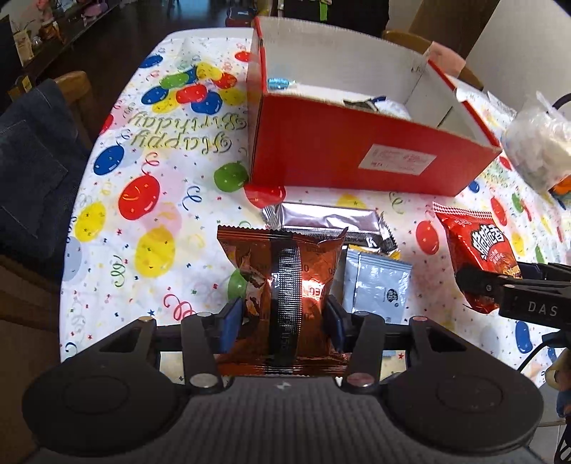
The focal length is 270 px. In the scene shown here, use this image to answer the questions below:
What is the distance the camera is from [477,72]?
2.853ft

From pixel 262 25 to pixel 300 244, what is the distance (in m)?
0.313

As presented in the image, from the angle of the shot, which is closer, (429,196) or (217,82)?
(429,196)

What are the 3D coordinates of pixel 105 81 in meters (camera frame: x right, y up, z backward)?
(-1.287, 1.136, -1.372)

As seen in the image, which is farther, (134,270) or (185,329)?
(134,270)

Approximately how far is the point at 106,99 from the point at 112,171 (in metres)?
1.644

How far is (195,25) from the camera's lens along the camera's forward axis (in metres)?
1.935

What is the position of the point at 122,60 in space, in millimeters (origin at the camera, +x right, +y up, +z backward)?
(-1302, 1448, -1520)

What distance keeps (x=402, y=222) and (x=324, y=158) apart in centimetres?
11.9

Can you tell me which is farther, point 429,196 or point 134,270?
point 429,196

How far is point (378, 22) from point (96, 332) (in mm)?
2256

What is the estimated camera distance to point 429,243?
10.68 inches

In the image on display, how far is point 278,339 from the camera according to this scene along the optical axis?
121mm

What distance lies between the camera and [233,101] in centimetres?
31.7

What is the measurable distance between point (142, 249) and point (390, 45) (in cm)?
42.1

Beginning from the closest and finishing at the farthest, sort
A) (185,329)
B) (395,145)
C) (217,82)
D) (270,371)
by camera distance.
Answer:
(185,329) → (270,371) → (395,145) → (217,82)

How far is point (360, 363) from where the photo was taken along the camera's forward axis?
0.224 feet

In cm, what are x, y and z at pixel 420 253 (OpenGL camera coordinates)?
(14.9, -1.7, -26.3)

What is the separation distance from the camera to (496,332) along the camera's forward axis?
23.5 cm

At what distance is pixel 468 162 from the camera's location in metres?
0.239

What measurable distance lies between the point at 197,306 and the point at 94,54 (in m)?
2.766

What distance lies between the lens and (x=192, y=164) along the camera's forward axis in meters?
0.260

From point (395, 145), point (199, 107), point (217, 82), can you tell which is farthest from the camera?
point (217, 82)
